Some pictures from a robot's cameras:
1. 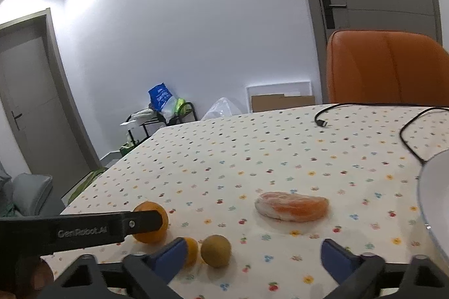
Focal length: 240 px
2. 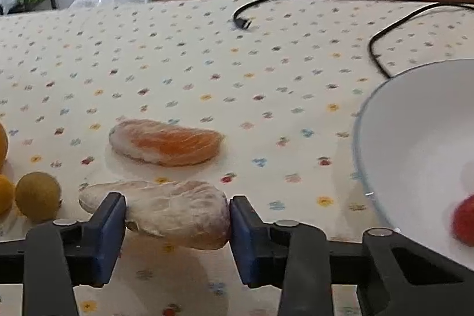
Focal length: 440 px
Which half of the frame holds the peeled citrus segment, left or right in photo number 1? right
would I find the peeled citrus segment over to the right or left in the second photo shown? left
